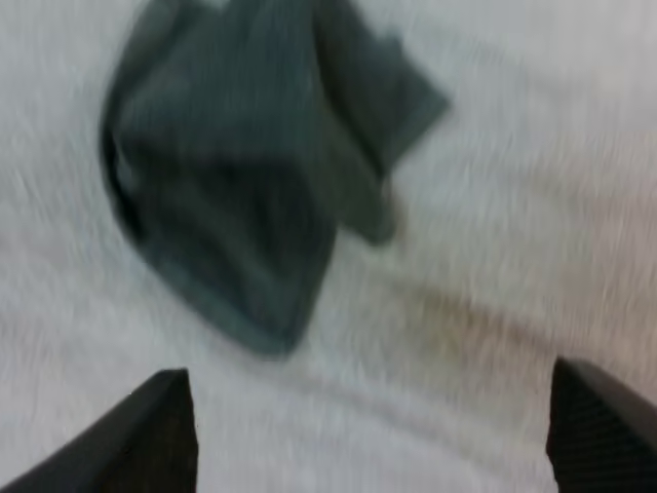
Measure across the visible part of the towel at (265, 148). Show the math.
Real span: about 15.1 cm
Edge pixels: (132, 33), (375, 243)
Apparent span = sqrt((375 - 132)^2 + (243 - 33)^2) = 321 px
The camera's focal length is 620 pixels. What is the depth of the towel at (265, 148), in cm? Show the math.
Depth = focal length * real span / apparent span = 620 * 15.1 / 321 = 29.2 cm
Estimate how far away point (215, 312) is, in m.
0.28
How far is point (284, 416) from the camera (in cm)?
27.3
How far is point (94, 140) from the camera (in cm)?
29.5
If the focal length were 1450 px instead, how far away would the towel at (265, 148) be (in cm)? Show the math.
Depth = focal length * real span / apparent span = 1450 * 15.1 / 321 = 68.2 cm
